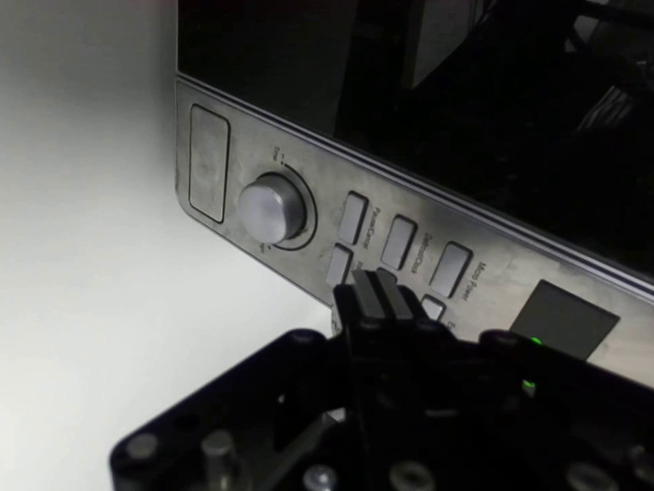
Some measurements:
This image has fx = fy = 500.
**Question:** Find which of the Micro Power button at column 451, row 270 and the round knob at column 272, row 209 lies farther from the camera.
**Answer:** the round knob

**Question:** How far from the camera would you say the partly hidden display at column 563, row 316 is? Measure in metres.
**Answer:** 0.170 m

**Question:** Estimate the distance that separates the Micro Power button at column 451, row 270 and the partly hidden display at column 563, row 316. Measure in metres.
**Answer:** 0.039 m

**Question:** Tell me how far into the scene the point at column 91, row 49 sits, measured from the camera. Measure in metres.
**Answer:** 0.212 m

